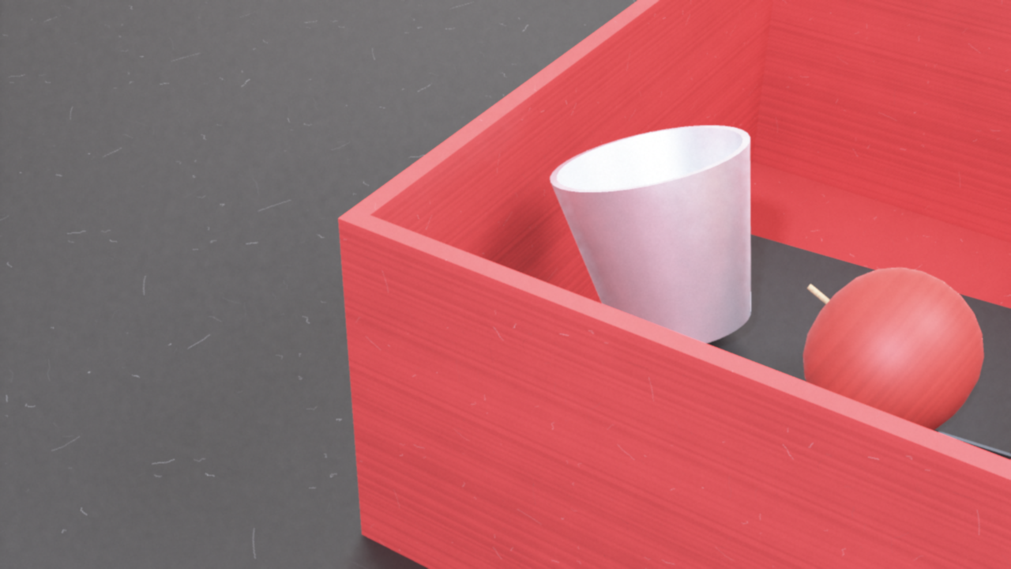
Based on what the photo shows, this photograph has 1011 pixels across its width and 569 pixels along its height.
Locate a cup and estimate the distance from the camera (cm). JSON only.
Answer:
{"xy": [666, 226], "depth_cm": 56.8}

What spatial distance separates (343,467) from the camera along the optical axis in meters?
0.676

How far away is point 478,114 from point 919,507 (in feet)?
1.825

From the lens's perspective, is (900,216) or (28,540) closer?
(28,540)

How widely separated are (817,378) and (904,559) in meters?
0.108

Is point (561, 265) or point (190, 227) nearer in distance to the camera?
point (561, 265)

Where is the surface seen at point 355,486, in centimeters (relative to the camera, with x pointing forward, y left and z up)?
(66.6, 7.0, -9.5)

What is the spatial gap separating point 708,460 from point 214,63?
627 mm

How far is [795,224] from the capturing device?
2.765 ft

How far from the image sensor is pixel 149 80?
99.1 centimetres

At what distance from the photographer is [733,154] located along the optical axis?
22.57 inches

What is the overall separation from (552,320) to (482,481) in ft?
0.326

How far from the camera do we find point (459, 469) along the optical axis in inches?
22.71

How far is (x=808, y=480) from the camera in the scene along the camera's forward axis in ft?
1.554

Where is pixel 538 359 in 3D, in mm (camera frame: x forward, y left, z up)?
(518, -12, -27)

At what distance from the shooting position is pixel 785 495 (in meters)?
0.483

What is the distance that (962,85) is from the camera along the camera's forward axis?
2.616 ft

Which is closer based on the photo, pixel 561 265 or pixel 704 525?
pixel 704 525
